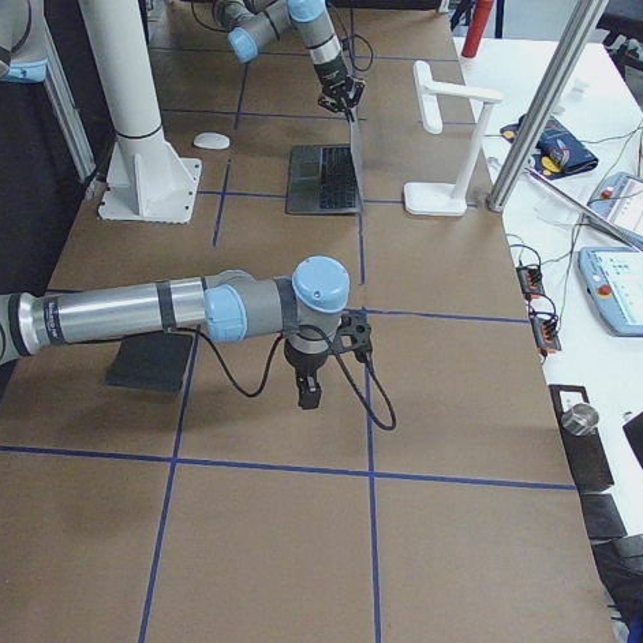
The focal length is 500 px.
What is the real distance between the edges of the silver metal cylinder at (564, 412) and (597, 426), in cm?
8.3
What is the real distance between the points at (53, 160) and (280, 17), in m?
0.749
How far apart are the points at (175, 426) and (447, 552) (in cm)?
57.8
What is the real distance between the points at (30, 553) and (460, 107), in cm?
179.5
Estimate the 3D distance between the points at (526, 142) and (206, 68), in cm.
117.3
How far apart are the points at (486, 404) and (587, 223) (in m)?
0.836
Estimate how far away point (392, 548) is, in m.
0.929
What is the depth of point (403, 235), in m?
1.388
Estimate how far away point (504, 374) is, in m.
1.138
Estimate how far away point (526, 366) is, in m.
1.149
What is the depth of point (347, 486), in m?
0.990
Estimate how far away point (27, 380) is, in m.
1.124
